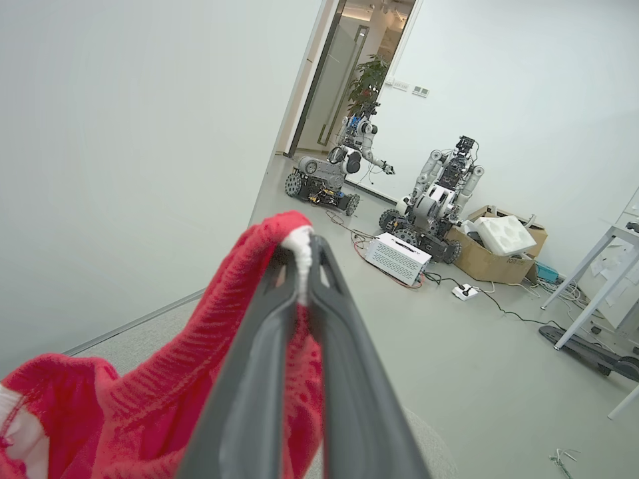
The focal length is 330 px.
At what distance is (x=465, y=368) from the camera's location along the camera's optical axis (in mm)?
1497

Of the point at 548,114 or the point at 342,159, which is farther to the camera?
the point at 548,114

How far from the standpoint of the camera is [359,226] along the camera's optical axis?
2581mm

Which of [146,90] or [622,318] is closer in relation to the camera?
[146,90]

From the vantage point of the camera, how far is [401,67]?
10.716 feet

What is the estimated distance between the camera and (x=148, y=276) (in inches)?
32.94

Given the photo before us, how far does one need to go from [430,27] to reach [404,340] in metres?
3.023

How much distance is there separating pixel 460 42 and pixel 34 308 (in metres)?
3.663

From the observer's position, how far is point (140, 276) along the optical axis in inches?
31.85

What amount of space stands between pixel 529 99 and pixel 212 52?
3.227m

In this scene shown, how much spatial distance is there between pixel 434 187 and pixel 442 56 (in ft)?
4.836

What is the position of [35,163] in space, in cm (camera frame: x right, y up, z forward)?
(-45.6, 12.1, 46.6)

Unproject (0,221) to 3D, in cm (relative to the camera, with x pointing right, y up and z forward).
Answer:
(-51.2, 2.7, 46.0)

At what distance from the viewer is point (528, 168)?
3.105 m

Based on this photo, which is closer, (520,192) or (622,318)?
(622,318)

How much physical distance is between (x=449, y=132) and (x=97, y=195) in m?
3.313

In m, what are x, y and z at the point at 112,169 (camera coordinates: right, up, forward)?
(-0.404, 0.137, 0.591)

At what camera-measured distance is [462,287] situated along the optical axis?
2.224m

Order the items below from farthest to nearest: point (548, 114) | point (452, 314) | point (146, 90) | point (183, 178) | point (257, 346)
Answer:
1. point (548, 114)
2. point (452, 314)
3. point (183, 178)
4. point (146, 90)
5. point (257, 346)

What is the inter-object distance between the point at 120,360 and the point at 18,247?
12.41 inches

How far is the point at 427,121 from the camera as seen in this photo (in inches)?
129.99

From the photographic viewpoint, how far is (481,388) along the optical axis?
1417mm

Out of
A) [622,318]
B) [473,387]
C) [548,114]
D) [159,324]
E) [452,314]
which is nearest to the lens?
[159,324]
